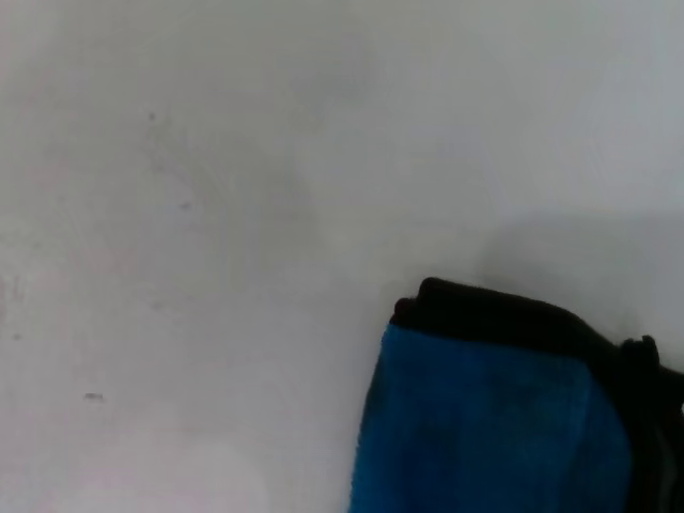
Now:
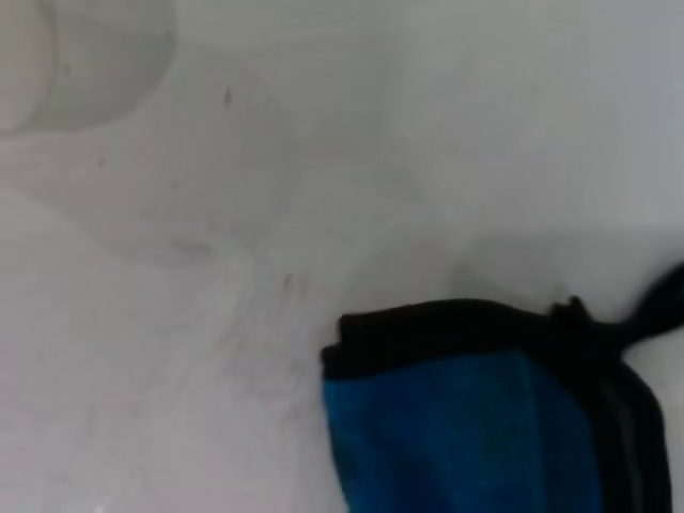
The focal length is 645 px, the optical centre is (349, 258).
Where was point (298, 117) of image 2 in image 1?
out of view
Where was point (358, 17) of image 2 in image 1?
out of view
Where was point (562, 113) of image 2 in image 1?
out of view
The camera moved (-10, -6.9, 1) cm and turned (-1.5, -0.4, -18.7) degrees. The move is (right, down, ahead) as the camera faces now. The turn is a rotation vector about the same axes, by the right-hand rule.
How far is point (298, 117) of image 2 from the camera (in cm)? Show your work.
Match in image 1: out of view, so can't triangulate
Depth by eye ≈ 21.3 cm
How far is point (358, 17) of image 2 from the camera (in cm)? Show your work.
Match in image 1: out of view, so can't triangulate
Depth by eye ≈ 21.9 cm
